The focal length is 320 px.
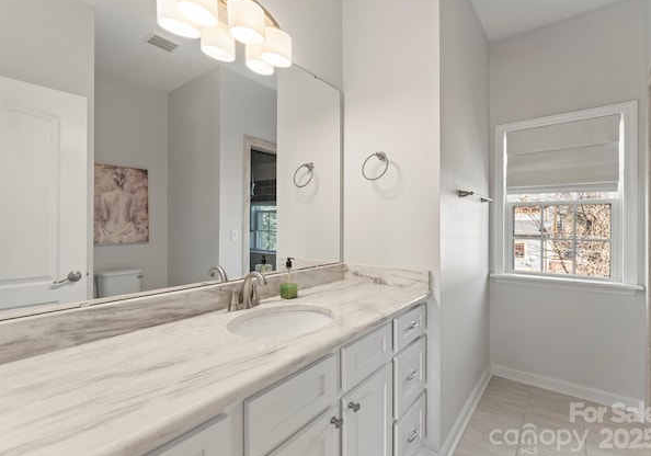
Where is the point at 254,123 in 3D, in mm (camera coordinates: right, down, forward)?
(-343, -512, 1548)

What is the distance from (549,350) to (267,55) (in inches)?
113

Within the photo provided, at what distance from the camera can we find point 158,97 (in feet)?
3.73

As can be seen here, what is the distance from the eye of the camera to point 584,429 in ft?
6.61

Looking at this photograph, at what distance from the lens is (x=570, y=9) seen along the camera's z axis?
228 centimetres

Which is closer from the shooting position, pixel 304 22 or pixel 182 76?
pixel 182 76

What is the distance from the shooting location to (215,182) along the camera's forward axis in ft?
4.40

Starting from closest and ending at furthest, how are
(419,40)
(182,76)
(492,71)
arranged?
(182,76)
(419,40)
(492,71)

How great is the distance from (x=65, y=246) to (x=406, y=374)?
1.40 m

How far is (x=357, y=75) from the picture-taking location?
2.02 m

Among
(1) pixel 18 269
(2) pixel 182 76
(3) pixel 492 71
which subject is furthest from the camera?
(3) pixel 492 71

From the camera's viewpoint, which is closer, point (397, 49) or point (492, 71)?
point (397, 49)

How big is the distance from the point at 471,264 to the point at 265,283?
152 centimetres

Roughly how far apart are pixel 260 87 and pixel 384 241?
1.08 m

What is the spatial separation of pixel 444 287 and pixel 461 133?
1.00 metres

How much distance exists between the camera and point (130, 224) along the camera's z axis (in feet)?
3.61

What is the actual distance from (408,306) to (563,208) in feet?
6.31

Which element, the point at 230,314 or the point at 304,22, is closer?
the point at 230,314

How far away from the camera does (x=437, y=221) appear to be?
5.52 ft

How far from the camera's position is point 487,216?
104 inches

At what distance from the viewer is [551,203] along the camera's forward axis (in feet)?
8.32

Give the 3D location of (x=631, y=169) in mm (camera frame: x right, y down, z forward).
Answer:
(2129, -408, 2152)

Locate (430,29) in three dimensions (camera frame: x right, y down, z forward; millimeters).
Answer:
(574, -1088, 1702)
